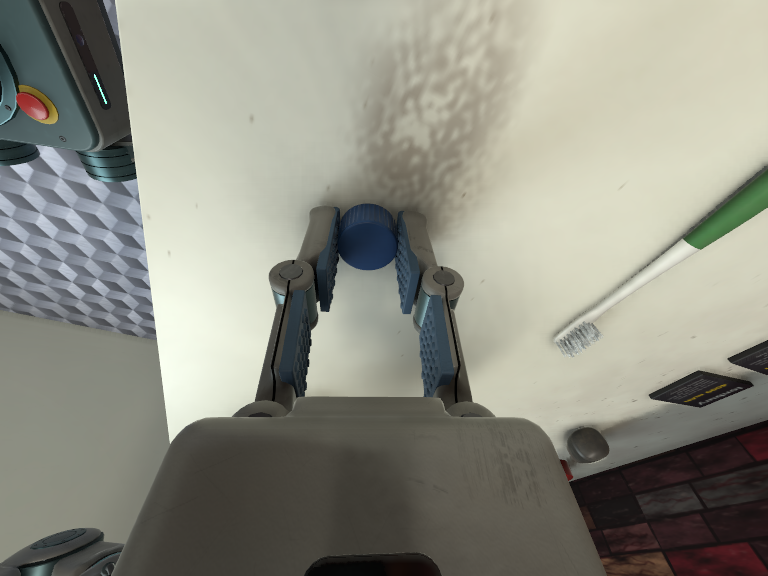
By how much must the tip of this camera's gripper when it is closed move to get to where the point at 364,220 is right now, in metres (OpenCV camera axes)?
(-0.001, -0.011, -0.010)

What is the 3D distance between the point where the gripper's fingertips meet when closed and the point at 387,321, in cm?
7.4

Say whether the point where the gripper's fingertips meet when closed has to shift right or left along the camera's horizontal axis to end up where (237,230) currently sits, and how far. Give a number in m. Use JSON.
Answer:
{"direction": "left", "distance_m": 0.064}

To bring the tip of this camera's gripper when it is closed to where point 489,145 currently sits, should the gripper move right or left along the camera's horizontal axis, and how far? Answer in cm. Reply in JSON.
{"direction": "right", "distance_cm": 5.0}

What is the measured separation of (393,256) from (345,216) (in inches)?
1.13

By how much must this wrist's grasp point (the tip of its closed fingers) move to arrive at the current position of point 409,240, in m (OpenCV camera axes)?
(0.018, -0.002, -0.014)

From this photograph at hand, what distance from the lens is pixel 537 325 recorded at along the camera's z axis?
20.4 cm

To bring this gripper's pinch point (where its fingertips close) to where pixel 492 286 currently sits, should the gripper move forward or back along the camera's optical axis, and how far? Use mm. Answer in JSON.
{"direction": "forward", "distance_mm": 41}

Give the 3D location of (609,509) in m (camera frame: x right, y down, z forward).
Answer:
(0.350, 0.344, 0.459)

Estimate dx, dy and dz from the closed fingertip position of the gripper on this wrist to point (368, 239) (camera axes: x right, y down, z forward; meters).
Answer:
(0.000, -0.004, -0.004)

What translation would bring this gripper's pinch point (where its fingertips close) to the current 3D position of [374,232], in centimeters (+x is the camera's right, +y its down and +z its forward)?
(0.3, -0.6, -0.7)

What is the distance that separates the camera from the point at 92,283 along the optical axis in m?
1.17

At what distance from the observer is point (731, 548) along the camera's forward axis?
343mm

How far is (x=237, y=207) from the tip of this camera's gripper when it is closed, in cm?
6.3

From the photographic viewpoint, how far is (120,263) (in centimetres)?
110.6

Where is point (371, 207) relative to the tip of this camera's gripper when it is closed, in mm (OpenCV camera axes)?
(2, -18, -1)

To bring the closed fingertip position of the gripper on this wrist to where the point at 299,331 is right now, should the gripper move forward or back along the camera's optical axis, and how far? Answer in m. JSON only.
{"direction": "back", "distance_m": 0.049}

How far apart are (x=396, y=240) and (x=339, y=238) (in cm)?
2.5

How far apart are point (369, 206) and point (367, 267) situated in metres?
0.03

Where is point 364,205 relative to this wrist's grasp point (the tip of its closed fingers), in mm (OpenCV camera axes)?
(-1, -19, -1)
